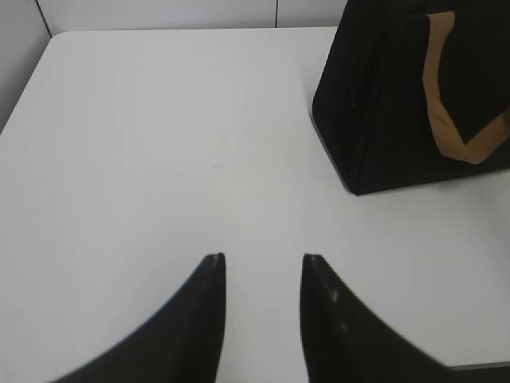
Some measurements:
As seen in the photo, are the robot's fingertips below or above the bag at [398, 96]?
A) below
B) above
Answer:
A)
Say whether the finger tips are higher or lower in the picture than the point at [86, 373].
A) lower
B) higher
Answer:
B)
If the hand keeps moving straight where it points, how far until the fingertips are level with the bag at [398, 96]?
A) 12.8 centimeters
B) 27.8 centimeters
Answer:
B)
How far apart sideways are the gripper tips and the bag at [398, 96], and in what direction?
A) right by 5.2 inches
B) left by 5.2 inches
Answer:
A)
